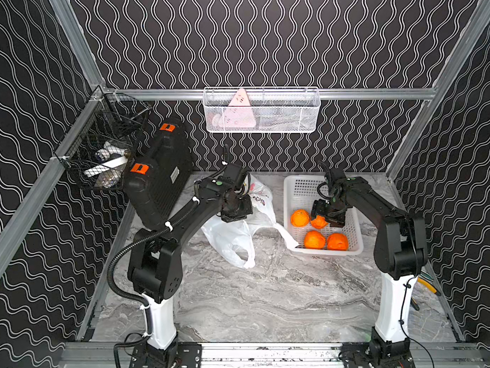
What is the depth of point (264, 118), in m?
0.976
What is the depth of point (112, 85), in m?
0.943
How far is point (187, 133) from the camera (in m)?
1.115
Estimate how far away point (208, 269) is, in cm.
93.8
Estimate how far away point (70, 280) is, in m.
0.803
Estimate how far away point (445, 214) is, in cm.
90.8
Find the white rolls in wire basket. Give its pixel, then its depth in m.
(111, 159), 0.764 m
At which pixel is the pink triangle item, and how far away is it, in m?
(239, 113), 0.880 m
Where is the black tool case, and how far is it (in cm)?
(155, 184), 89.8 cm
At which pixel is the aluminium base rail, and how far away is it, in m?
(216, 359), 0.771 m
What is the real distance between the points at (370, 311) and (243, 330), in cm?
41.3
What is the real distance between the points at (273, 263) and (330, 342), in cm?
30.0
